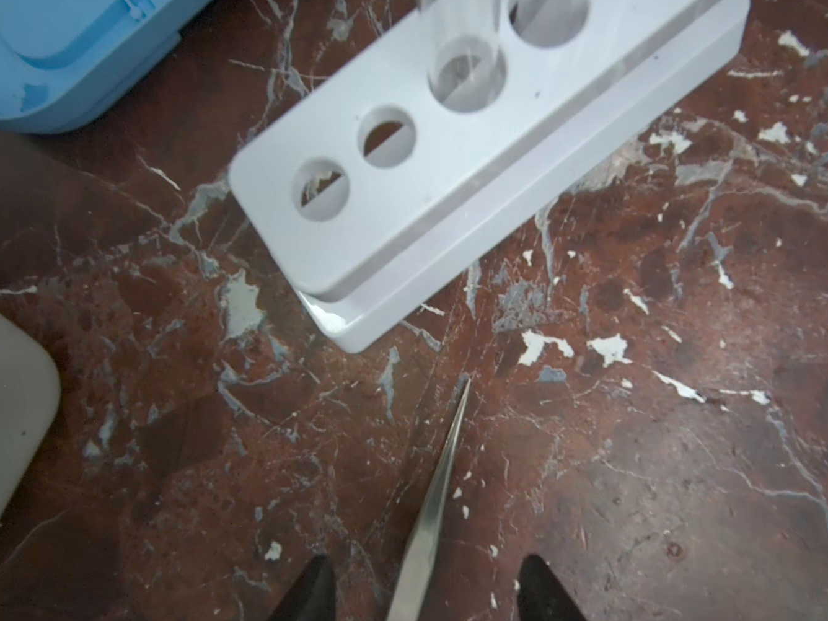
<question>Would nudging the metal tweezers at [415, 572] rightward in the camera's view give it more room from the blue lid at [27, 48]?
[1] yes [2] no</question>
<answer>[1]</answer>
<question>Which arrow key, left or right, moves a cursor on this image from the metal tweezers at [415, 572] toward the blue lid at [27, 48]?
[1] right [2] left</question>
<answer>[2]</answer>
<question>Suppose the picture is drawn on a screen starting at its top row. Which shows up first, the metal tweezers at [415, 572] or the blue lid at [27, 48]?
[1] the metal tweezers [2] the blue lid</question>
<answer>[2]</answer>
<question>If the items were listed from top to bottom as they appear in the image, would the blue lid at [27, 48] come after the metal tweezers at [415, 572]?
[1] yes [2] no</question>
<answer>[2]</answer>
